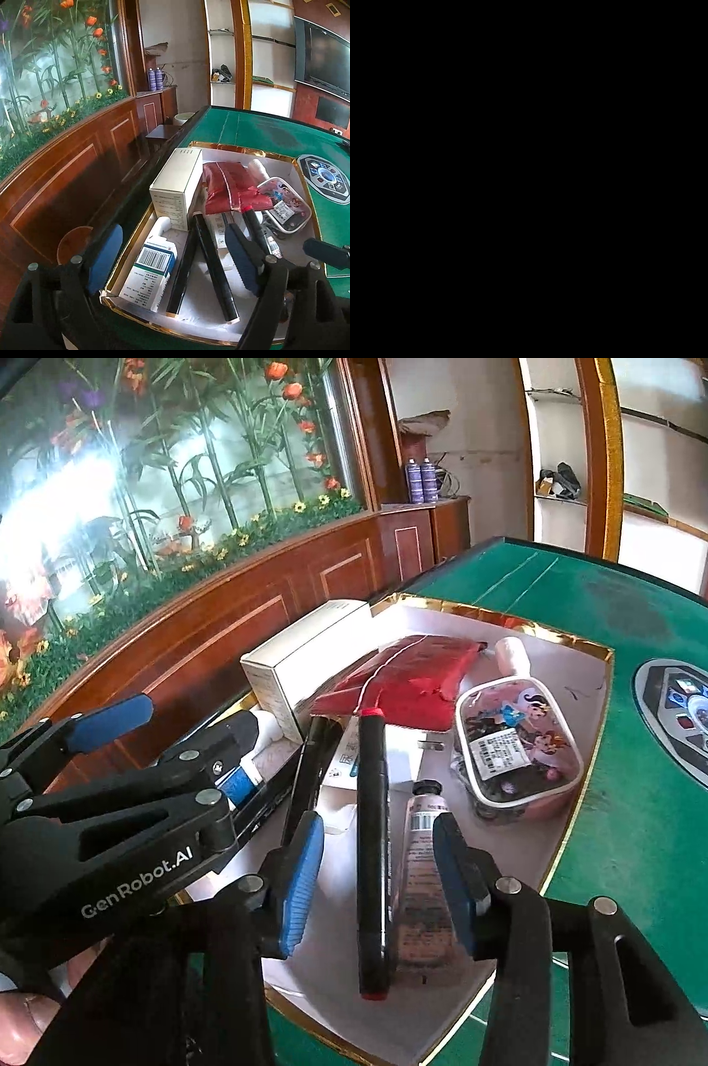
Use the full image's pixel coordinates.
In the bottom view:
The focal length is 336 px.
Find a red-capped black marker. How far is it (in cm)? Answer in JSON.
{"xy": [372, 848], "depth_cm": 13.6}
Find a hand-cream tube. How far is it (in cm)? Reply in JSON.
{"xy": [425, 881], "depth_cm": 15.6}
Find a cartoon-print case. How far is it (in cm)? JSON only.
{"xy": [517, 751], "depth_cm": 17.7}
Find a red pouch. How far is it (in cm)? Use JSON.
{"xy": [413, 680], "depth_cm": 19.3}
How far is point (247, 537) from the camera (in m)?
0.849
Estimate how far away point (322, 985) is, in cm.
12.9
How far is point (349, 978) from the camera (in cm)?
13.2
